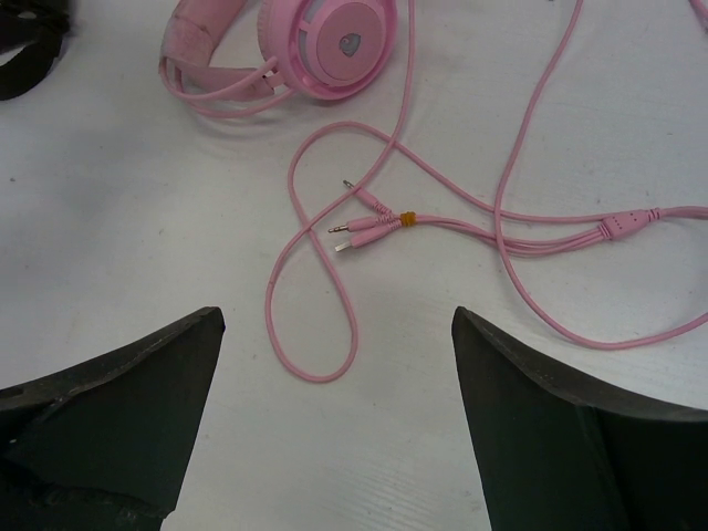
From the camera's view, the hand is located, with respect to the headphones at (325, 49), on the right.
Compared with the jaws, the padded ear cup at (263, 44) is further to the left in the image.
